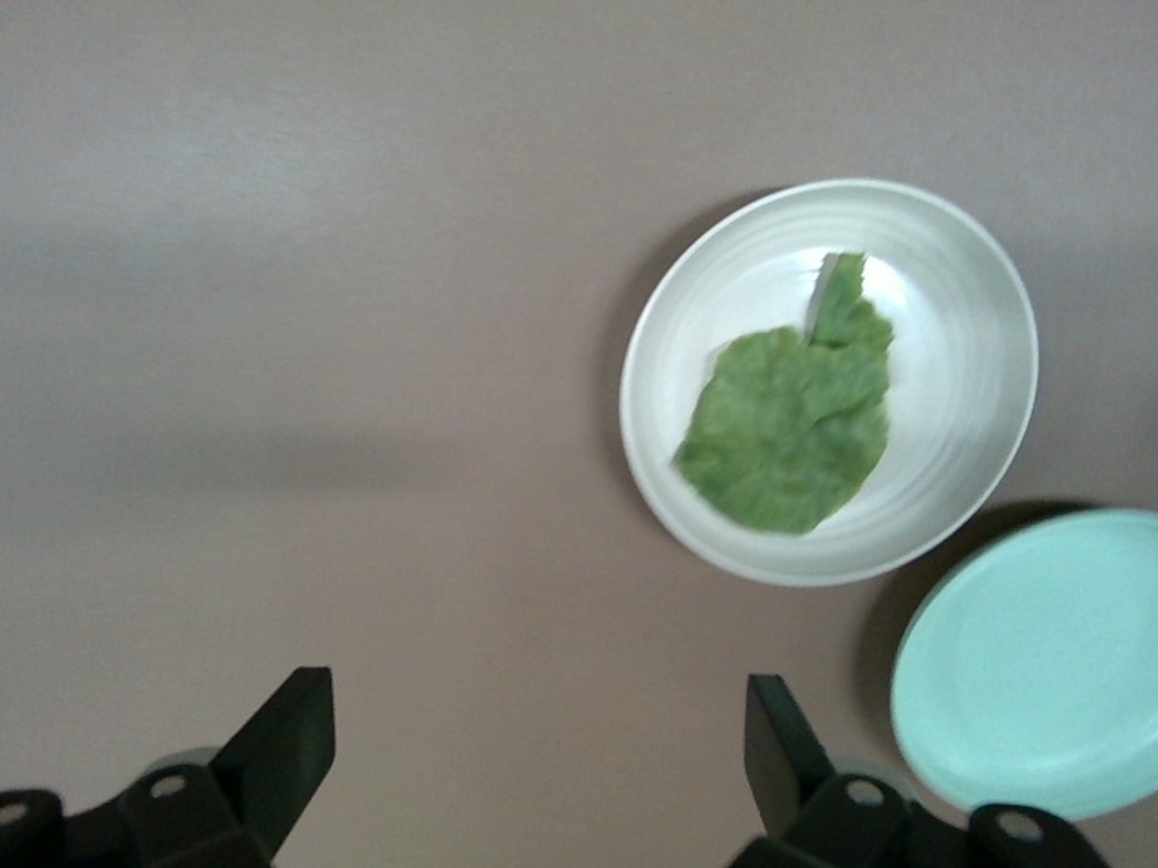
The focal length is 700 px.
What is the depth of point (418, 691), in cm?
40.5
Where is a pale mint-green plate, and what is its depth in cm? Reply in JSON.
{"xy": [1026, 660], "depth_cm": 39.7}
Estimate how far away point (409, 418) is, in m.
0.357
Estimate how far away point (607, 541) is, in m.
0.379
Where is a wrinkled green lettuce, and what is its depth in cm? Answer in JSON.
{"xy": [786, 438], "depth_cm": 34.7}
